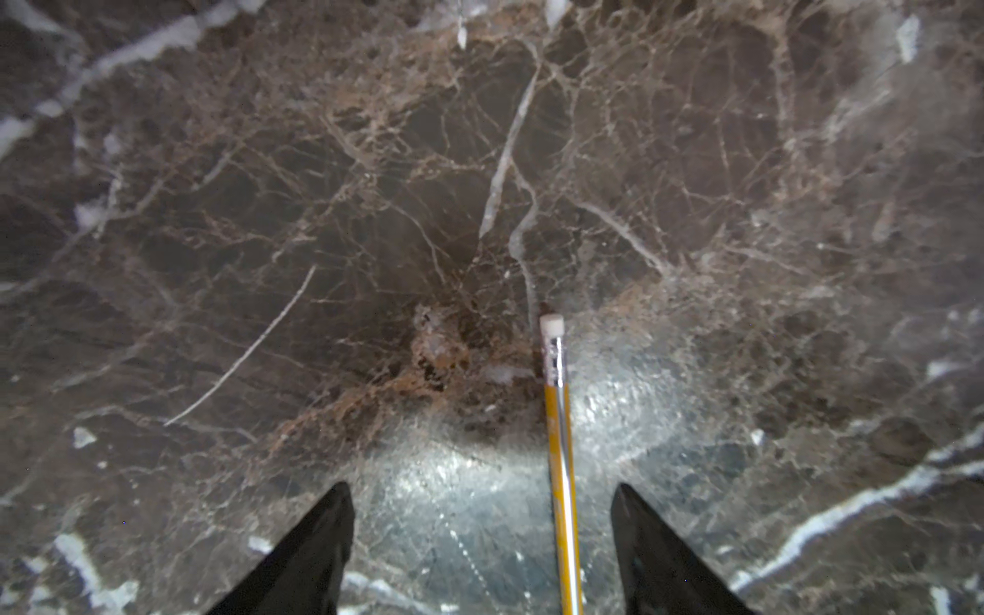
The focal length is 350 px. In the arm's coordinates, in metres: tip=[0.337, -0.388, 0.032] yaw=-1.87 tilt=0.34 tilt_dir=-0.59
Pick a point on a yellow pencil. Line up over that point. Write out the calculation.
Yellow pencil: at (551, 323)
Where the gripper would land: (475, 461)
Gap right in the picture ≈ 0.023 m
Gap up in the picture ≈ 0.045 m
Picture right, in the arm's axes = (cos(yaw), sin(yaw)) = (cos(-1.87), sin(-1.87)) = (-0.295, -0.956)
Picture up, in the arm's axes = (-sin(yaw), cos(yaw)) = (0.956, -0.295)
Move = gap right · picture right + gap up · picture up = 0.023 · (-0.295, -0.956) + 0.045 · (0.956, -0.295) = (0.036, -0.035) m
Target = tip + move = (0.337, -0.388) + (0.036, -0.035) = (0.373, -0.423) m
Distance to move = √(0.036² + (-0.035)²) = 0.050 m
Already lined up (within 0.02 m)? 0.050 ≥ 0.02, so no
